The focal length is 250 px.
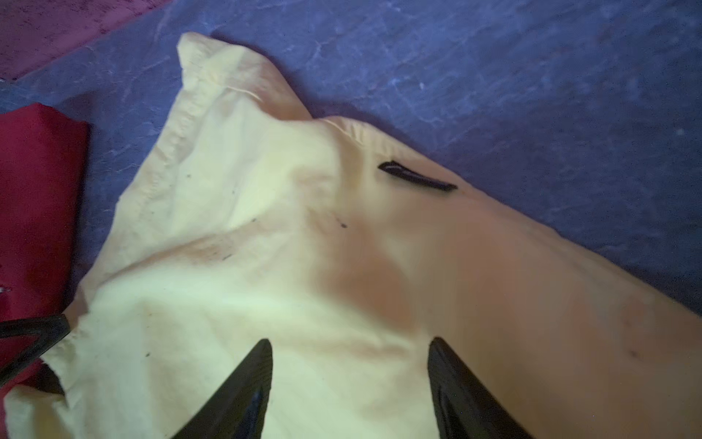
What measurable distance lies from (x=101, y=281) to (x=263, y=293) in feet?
0.58

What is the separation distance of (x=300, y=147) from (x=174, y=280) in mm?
119

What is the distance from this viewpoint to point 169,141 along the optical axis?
0.21 m

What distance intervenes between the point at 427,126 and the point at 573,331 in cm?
11.2

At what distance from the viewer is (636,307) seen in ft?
0.33

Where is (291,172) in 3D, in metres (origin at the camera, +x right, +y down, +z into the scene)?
(-0.032, -0.022, 0.144)

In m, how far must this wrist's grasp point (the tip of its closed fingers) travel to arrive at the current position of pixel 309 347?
0.04

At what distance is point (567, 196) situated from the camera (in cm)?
11.3

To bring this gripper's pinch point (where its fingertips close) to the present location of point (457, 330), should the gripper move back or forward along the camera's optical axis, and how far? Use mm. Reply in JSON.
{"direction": "forward", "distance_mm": 20}

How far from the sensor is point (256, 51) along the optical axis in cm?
19.8

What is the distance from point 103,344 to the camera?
19.6 cm

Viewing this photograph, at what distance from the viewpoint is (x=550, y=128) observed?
0.390 feet

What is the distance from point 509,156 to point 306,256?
0.374 ft

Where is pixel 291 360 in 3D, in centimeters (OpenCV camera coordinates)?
(-3.0, 7.4, 13.2)

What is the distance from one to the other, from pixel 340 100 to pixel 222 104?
0.09 meters

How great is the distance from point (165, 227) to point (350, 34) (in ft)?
0.62

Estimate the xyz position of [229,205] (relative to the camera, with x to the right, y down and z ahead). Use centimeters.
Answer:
(-7.7, -0.5, 16.1)

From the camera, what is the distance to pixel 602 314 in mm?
102

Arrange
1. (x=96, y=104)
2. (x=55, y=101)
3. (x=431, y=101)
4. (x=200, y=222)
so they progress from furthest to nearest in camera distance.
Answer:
(x=55, y=101) > (x=96, y=104) > (x=200, y=222) > (x=431, y=101)

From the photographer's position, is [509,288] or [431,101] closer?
[509,288]

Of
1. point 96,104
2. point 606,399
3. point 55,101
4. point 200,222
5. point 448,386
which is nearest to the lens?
point 448,386

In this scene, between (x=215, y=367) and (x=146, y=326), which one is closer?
(x=215, y=367)

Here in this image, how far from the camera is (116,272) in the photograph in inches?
7.89

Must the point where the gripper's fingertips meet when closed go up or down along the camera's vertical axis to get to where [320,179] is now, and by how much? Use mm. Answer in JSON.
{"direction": "up", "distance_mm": 69}

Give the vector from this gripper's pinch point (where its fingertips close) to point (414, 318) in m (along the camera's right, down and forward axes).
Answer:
(0.033, -0.003, 0.024)

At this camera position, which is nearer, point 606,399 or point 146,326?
point 606,399

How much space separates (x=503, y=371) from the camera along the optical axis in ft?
0.35
